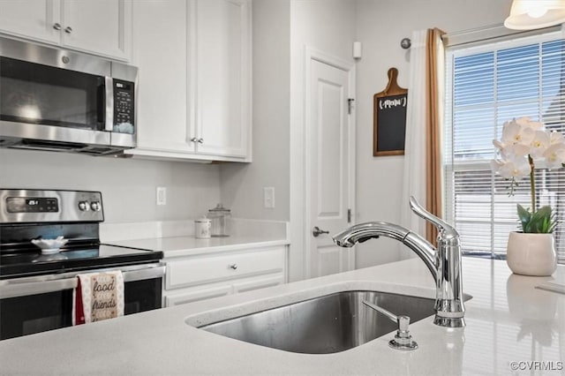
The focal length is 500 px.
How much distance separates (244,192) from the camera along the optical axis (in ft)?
11.4

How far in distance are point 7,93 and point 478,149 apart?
270 centimetres

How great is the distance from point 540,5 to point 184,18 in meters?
1.94

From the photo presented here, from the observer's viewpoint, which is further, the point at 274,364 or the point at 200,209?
the point at 200,209

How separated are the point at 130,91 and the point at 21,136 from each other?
23.3 inches

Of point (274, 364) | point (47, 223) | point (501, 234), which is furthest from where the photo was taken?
point (501, 234)

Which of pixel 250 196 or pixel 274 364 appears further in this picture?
pixel 250 196

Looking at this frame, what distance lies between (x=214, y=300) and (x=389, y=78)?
271 cm

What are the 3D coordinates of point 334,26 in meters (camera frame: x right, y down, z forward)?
(0.37, -1.14, 3.58)

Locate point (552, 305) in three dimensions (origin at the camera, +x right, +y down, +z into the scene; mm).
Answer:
(699, 305, 1308)

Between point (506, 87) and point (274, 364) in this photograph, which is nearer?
point (274, 364)

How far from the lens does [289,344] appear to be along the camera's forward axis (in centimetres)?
134

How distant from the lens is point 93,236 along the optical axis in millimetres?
2701

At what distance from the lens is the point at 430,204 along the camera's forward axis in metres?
3.26

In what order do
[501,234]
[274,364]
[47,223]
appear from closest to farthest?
[274,364] < [47,223] < [501,234]

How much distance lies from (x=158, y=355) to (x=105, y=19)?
217 cm

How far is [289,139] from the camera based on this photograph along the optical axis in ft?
10.5

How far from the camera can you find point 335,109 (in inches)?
142

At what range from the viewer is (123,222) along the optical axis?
3000 mm

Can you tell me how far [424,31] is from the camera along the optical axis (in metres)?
3.36

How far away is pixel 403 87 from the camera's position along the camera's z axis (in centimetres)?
354

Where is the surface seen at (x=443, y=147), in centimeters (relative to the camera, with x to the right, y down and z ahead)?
(108, -27, 338)

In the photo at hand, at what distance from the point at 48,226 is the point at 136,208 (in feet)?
2.07
